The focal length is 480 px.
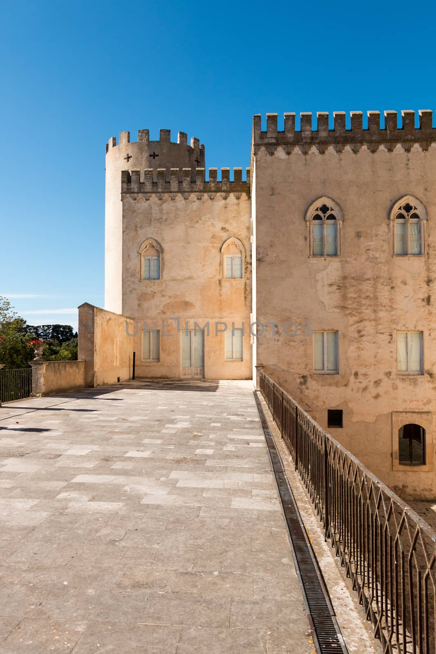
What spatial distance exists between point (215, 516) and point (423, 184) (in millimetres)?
15927

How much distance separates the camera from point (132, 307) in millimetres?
21906

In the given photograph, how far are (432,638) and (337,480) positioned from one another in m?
3.23

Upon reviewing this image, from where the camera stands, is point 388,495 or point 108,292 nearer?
point 388,495

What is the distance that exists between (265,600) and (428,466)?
15.2 m

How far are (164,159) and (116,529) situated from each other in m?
22.2

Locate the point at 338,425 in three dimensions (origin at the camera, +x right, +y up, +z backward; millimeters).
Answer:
(4284, -3507, -16953)

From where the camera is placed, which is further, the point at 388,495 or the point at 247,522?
the point at 247,522

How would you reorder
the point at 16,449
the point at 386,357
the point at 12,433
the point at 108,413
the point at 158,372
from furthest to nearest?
the point at 158,372
the point at 386,357
the point at 108,413
the point at 12,433
the point at 16,449

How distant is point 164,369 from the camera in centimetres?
2173

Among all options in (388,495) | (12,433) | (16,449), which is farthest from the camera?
(12,433)

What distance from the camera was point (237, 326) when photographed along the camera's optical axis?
21.5 m

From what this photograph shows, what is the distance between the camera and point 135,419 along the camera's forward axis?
10.4m

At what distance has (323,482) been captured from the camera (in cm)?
469

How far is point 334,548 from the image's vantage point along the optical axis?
4.02 metres

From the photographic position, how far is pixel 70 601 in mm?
3133

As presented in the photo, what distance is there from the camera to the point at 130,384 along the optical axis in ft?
63.4

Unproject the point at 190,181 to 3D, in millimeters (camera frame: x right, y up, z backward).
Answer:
(-1283, 6709, -22031)

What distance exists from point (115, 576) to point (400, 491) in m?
15.1

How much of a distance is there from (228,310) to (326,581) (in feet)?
59.9

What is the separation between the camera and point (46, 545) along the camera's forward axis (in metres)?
3.97

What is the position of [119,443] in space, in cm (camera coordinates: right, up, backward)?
(-165, -193, -794)

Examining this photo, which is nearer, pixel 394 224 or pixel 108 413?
pixel 108 413
